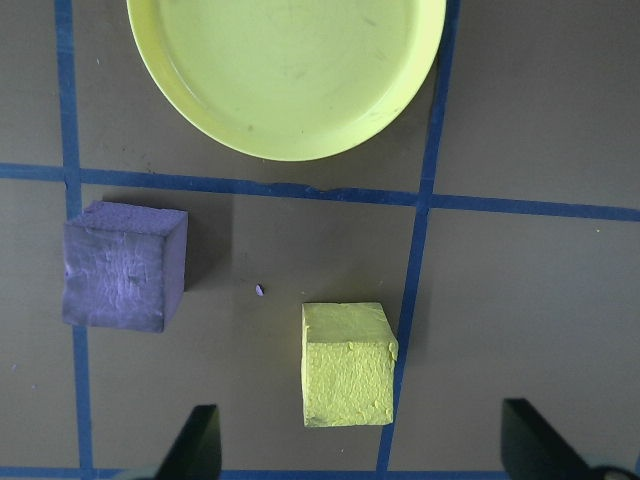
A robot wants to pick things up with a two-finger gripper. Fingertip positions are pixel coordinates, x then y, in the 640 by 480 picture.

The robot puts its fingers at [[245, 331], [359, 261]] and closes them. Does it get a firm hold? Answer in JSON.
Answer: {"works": false, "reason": "slips"}

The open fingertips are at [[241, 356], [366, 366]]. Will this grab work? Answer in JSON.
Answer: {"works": false, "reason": "finger_hits_object"}

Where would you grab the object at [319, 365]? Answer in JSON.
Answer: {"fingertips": [[287, 360], [398, 359]]}

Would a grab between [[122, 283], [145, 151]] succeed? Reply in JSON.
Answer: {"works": false, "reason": "finger_hits_object"}

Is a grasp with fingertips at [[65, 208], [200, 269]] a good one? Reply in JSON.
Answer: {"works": true}

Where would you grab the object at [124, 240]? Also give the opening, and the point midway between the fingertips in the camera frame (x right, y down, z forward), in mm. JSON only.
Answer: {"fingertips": [[56, 261], [203, 276]], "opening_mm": 90, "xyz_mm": [-122, 19, 294]}

